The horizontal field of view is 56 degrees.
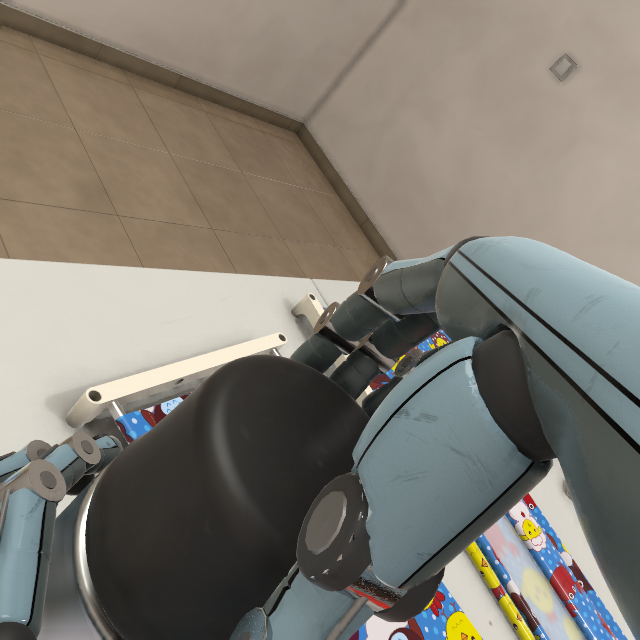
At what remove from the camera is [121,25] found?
7.800ft

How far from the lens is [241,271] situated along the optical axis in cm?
216.5

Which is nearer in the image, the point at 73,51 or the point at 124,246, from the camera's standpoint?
the point at 124,246

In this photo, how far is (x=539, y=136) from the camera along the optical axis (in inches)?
103.35

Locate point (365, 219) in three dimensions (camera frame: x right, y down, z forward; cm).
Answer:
(24.2, -53.5, 316.9)

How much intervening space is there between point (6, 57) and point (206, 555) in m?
2.34

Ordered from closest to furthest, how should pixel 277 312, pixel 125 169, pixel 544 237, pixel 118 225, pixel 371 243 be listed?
pixel 277 312 → pixel 118 225 → pixel 125 169 → pixel 544 237 → pixel 371 243

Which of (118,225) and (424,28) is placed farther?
(424,28)

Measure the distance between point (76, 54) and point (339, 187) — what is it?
144.3 centimetres

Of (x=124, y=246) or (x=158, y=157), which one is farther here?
(x=158, y=157)

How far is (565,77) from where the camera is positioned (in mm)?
2548

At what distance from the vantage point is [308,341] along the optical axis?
240mm

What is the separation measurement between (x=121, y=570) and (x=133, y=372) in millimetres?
373

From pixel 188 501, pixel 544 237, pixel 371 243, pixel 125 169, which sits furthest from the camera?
pixel 371 243

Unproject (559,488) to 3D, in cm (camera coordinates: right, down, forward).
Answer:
(39.6, 27.8, 98.3)

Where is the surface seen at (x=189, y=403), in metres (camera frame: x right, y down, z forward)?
(-0.041, 0.026, 0.186)

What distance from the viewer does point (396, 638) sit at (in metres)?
0.51

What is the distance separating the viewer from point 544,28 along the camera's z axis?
8.548ft

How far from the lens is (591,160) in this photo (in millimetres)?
2498

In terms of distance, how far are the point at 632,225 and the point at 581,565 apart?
192.3 cm

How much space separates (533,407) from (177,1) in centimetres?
272.5

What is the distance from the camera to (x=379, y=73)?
3115 mm

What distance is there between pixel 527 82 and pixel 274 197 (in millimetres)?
1240
